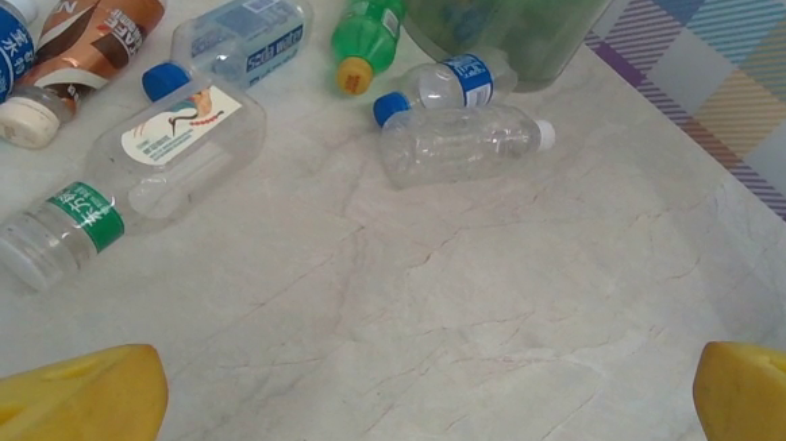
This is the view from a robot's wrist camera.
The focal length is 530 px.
Could a small leftward step, from the camera's view, help line the gripper up with the green bottle at <365, 38>?
Answer:
yes
Which way, left or right, would the white cap at <29, 124> travel in the picture if someone kicked it straight away from the green bottle at <365, 38>?
Answer:
left
Sweeping upward from the bottom border of the picture, would the white cap at <29, 124> be reached after the green bottle at <365, 38>?
Answer:
no
Which of the image's two halves, right or left, should you print if you want the white cap at <29, 124> out of the print?
Answer:
right
